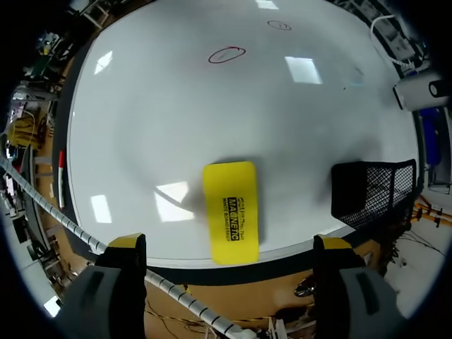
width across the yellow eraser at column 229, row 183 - 5 cm
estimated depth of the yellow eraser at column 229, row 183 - 14 cm
